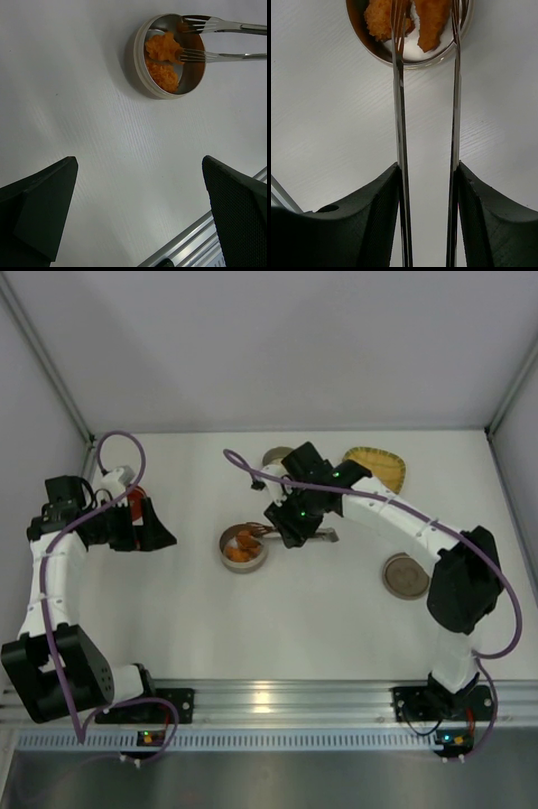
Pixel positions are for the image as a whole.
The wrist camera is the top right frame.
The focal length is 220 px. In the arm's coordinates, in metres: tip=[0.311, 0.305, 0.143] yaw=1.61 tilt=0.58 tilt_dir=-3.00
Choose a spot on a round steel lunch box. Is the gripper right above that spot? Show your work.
Round steel lunch box: pixel (423, 62)
Spot straight below the gripper: (436, 121)
Error right in the image ≈ -0.013 m
Error up in the image ≈ 0.070 m
Image right, in the arm's axes = (cos(yaw), sin(yaw)) = (cos(1.61), sin(1.61)) = (-0.039, 0.999)
Image up, in the arm's axes = (-sin(yaw), cos(yaw)) = (-0.999, -0.039)
Move = error right * image right + error up * image up = -0.013 * (-0.039, 0.999) + 0.070 * (-0.999, -0.039) = (-0.069, -0.016) m
New position = tip + move = (0.311, 0.305) + (-0.069, -0.016) = (0.242, 0.289) m
Length of the move = sqrt((-0.069)^2 + (-0.016)^2) = 0.071 m
Lined up (within 0.02 m)? 0.071 >= 0.02, so no
